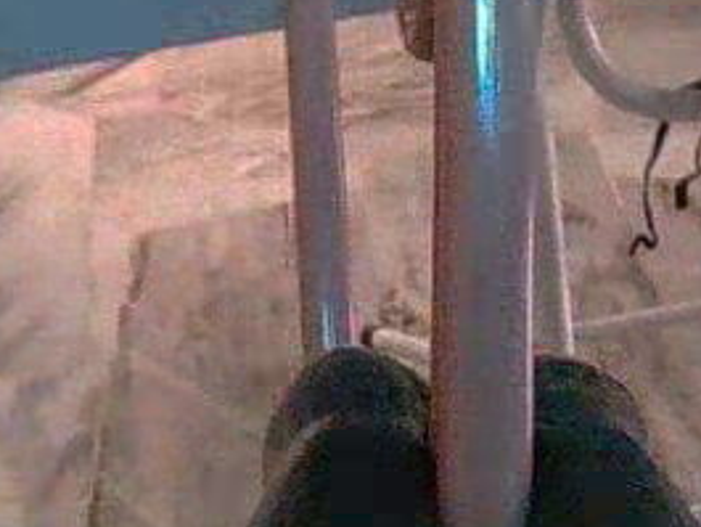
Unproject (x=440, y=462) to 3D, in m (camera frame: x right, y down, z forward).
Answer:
(0.006, 0.013, 0.069)

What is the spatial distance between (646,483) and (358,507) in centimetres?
1.8

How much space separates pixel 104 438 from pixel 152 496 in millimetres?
105

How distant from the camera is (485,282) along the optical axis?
7.1 centimetres

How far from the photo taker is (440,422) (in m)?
0.070

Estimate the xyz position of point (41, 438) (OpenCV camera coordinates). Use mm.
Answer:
(-323, 183, 1125)

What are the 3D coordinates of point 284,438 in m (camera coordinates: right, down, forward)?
(-0.005, 0.013, 0.081)

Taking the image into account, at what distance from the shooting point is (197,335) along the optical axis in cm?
121.9

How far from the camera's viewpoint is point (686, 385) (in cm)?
104.0

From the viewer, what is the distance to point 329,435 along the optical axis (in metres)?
0.073

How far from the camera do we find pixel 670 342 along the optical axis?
108.9 centimetres

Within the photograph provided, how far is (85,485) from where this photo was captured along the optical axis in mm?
1066

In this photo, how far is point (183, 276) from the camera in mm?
1306

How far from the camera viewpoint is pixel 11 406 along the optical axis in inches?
46.01

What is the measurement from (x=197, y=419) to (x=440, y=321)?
1.066m
